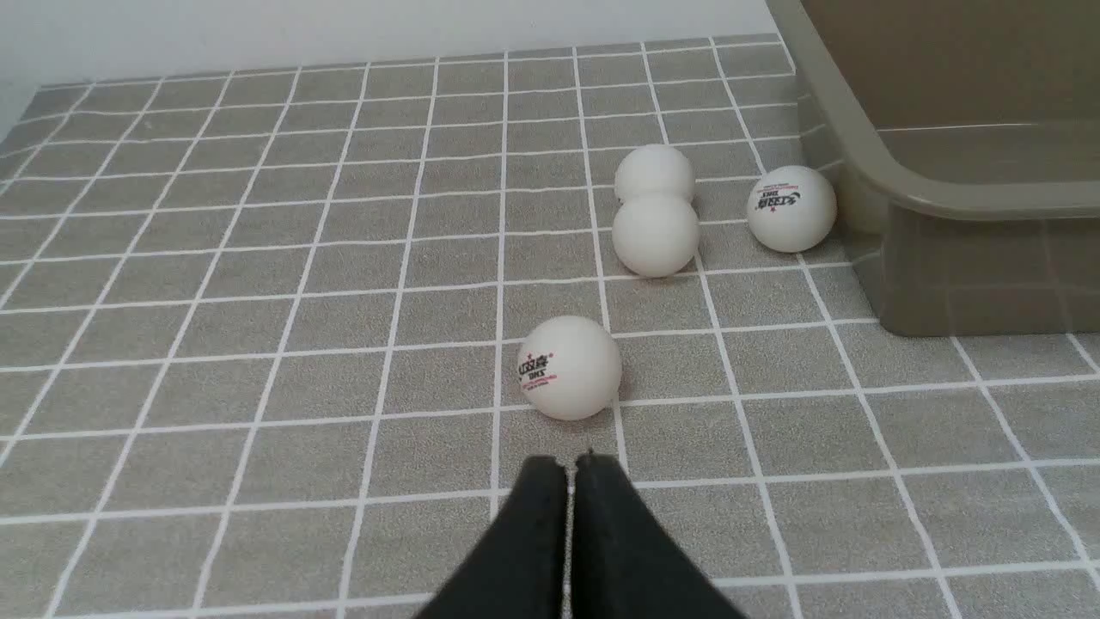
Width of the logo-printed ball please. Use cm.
About 3.9 centimetres across.
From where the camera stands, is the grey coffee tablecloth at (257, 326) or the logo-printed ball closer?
Closer: the logo-printed ball
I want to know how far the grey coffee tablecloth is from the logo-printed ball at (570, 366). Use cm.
It comes to 14.9 centimetres.
